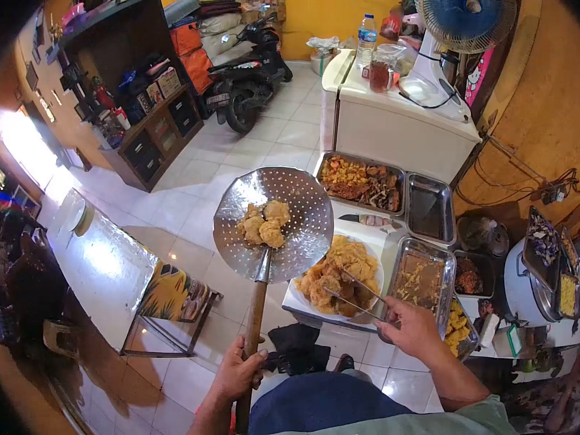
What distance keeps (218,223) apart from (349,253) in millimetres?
291

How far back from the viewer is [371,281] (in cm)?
49.4

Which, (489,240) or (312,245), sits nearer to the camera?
(312,245)

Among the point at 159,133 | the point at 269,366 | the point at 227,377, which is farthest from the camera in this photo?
the point at 159,133

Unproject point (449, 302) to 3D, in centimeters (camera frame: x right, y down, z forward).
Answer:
(42.9, 22.8, 45.7)

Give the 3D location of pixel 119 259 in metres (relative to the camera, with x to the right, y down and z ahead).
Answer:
(-0.812, 0.188, 0.811)

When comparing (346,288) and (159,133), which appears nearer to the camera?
(346,288)

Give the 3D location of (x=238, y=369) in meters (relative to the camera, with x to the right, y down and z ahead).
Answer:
(-0.087, 0.242, 0.290)

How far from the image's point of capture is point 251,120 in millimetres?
2116

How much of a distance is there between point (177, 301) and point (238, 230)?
0.74m

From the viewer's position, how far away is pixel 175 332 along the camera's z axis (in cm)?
122.4

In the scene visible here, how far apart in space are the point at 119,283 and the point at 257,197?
82.3cm

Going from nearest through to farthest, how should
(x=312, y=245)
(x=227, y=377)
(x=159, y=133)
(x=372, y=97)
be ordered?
1. (x=227, y=377)
2. (x=312, y=245)
3. (x=372, y=97)
4. (x=159, y=133)

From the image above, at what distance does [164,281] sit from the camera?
82.1 centimetres

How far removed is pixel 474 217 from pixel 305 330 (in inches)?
42.97

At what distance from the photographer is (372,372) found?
1.04 m

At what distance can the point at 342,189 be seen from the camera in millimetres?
660

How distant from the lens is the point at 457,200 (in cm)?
76.6

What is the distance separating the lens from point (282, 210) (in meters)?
0.48

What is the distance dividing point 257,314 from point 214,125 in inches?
94.41

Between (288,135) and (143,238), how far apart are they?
1.63 meters

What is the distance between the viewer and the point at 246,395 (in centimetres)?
28.4

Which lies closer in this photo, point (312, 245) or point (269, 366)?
point (312, 245)
